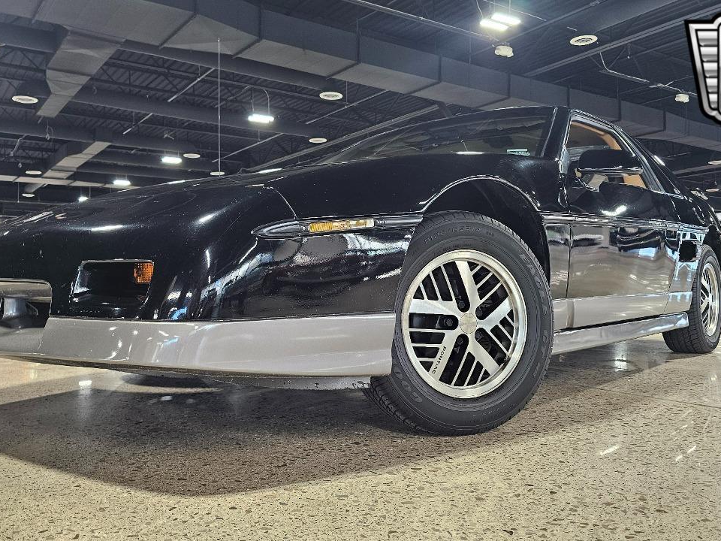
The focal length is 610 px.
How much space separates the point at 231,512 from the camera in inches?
49.3

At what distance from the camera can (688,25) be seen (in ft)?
27.6

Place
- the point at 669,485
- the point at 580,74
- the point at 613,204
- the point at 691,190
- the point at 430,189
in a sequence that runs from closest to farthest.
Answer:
the point at 669,485 < the point at 430,189 < the point at 613,204 < the point at 691,190 < the point at 580,74

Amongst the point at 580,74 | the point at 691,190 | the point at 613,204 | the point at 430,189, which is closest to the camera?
the point at 430,189

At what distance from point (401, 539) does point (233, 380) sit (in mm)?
632

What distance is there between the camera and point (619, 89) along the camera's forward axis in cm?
1419

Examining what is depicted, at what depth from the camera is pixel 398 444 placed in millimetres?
1741

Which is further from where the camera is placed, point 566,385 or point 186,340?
point 566,385

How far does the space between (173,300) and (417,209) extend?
2.39 ft

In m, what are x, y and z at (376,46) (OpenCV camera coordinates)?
(0.25, -3.58, 9.78)

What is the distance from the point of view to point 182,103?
15.2 m

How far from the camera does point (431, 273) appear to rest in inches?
73.5

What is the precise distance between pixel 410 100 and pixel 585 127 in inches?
498

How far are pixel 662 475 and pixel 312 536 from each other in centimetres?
89

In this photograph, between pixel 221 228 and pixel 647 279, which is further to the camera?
pixel 647 279

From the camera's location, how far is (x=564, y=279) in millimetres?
2293

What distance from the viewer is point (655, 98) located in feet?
49.3

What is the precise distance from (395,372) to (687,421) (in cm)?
103

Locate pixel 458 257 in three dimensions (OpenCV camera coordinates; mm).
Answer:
(302, -41, 1903)

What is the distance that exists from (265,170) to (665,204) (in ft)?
6.66

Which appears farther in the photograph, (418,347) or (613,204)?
(613,204)

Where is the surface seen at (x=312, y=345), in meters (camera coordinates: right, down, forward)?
(-0.12, 0.19, 1.57)

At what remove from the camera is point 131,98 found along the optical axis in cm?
1332
